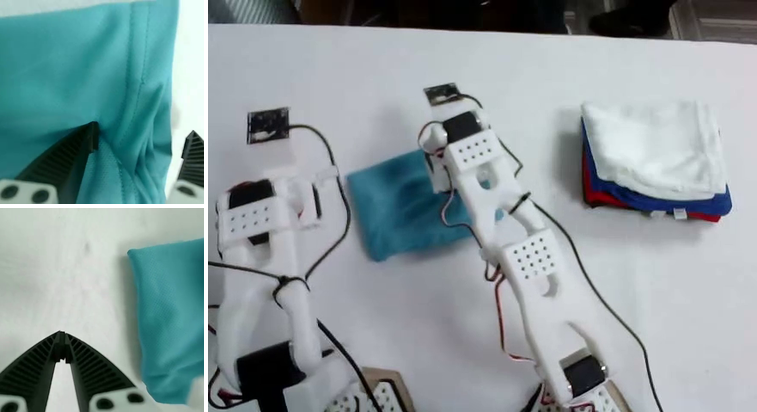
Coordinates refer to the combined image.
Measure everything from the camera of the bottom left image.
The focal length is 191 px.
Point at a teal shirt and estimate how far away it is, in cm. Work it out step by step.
Position in the image: (176, 314)
Opposite edges: (168, 244), (186, 401)
Size in pixels = sqrt((186 - 168)^2 + (401 - 244)^2) = 158 px
Actual size: about 14.6 cm
Distance from the camera = focal length * actual size / size in pixels = 191 * 14.6 / 158 = 17.6 cm
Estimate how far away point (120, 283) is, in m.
0.177
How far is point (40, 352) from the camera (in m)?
0.107
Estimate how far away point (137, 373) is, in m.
0.183
